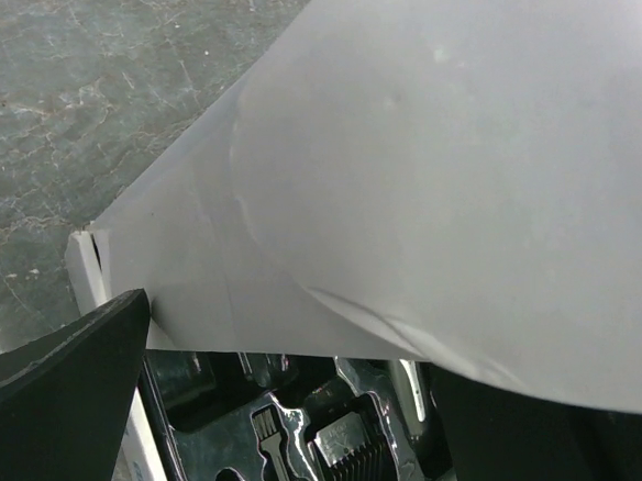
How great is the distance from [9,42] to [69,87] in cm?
3.8

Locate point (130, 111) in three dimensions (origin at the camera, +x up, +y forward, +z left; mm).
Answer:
(81, 292, 120)

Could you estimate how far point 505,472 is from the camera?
96 mm

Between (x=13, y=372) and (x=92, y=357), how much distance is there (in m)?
0.02

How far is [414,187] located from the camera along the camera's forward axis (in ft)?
0.24

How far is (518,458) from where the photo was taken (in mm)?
90

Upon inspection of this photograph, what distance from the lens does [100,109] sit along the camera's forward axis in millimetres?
281

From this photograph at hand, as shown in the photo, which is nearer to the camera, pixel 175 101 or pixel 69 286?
pixel 69 286

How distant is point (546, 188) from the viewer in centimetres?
6.3

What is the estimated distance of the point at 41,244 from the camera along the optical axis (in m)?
0.24

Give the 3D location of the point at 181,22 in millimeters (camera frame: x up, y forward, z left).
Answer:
(154, 330, 98)

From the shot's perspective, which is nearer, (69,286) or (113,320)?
(113,320)

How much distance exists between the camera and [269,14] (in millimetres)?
380

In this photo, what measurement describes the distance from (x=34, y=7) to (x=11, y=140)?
3.46 inches

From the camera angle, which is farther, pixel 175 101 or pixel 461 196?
pixel 175 101

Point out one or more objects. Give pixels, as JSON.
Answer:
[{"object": "small brush", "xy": [274, 439]}]

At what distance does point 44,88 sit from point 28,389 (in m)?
0.25

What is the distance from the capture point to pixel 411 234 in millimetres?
75
